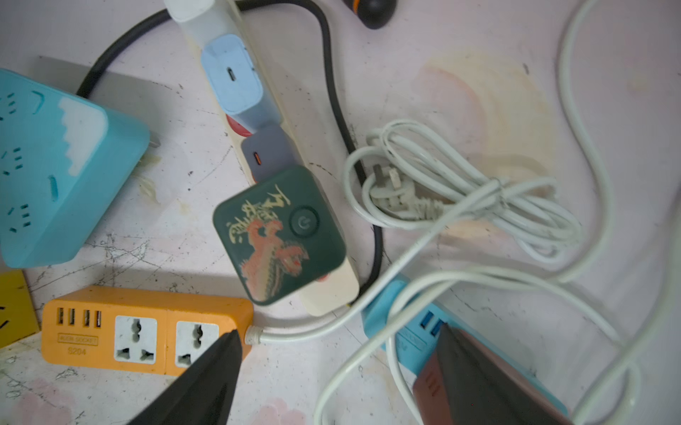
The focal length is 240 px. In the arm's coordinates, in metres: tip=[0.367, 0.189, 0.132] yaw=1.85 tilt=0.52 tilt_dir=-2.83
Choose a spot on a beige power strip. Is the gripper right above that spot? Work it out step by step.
Beige power strip: at (330, 293)
Going straight down, the gripper lands at: (340, 285)
Error right in the picture ~ -0.008 m
Error up in the picture ~ -0.006 m
Picture right, in the arm's axes = (cos(yaw), sin(yaw)) = (cos(1.85), sin(1.85)) = (-0.276, 0.961)
Picture up, in the arm's axes = (-sin(yaw), cos(yaw)) = (-0.961, -0.276)
Move = error right * picture right + error up * picture up = -0.008 * (-0.276, 0.961) + (-0.006) * (-0.961, -0.276) = (0.008, -0.006) m
New position = tip + move = (0.367, 0.189) + (0.008, -0.006) = (0.375, 0.183) m
Distance to move = sqrt(0.008**2 + (-0.006)**2) = 0.010 m
Lined up (within 0.02 m)? 0.010 < 0.02, so yes
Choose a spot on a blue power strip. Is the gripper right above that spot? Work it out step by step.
Blue power strip: at (417, 337)
Going straight down, the gripper lands at: (340, 285)
Error right in the picture ~ 0.058 m
Error up in the picture ~ -0.035 m
Picture right, in the arm's axes = (cos(yaw), sin(yaw)) = (cos(1.85), sin(1.85)) = (-0.276, 0.961)
Picture up, in the arm's axes = (-sin(yaw), cos(yaw)) = (-0.961, -0.276)
Move = error right * picture right + error up * picture up = 0.058 * (-0.276, 0.961) + (-0.035) * (-0.961, -0.276) = (0.018, 0.065) m
New position = tip + move = (0.367, 0.189) + (0.018, 0.065) = (0.385, 0.254) m
Distance to move = sqrt(0.018**2 + 0.065**2) = 0.067 m
Lined up (within 0.02 m)? 0.067 >= 0.02, so no
